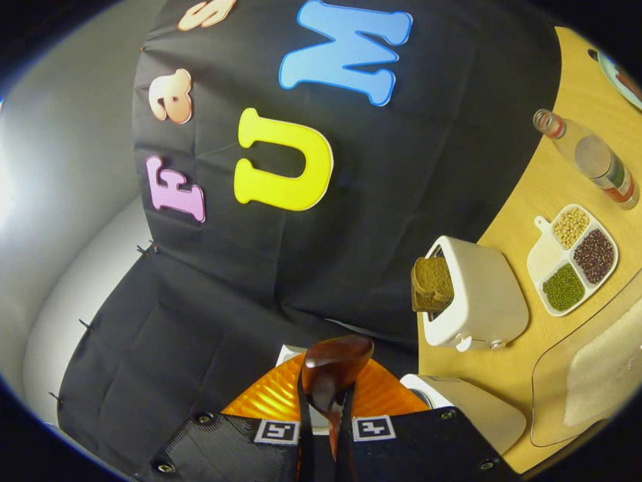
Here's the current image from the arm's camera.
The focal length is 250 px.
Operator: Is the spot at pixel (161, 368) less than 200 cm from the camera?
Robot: Yes.
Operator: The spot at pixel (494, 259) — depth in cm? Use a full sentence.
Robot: The spot at pixel (494, 259) appears at a camera distance of 38.5 cm.
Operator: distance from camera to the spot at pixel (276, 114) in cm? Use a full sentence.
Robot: Measured from the camera, the spot at pixel (276, 114) is 57.2 cm away.
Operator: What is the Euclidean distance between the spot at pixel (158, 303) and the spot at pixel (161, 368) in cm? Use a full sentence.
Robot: The estimated distance from the spot at pixel (161, 368) to the spot at pixel (158, 303) is 38.3 cm.
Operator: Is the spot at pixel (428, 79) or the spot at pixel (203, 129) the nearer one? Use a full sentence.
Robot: Of the spot at pixel (203, 129) and the spot at pixel (428, 79), the one nearer the lens is the spot at pixel (428, 79).
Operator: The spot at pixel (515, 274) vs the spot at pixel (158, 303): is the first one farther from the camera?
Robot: No.
